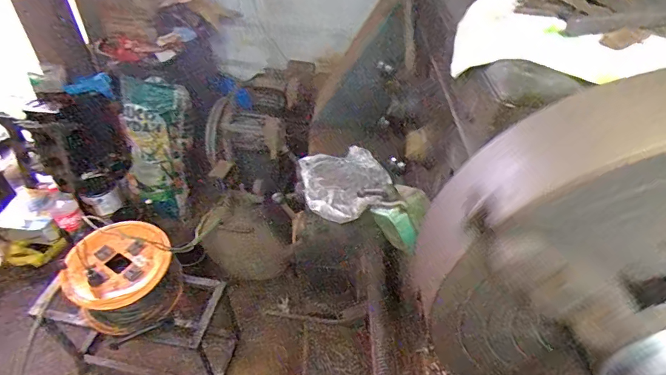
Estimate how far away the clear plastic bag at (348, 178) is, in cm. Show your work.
Opposite edges: (300, 182), (392, 182)
True size ≈ 22.5 cm
Size in pixels = 392 - 300 = 92 px
Focal length ≈ 430 px
Depth = focal length · true size / size in pixels = 430 · 22.5 / 92 = 105.2 cm
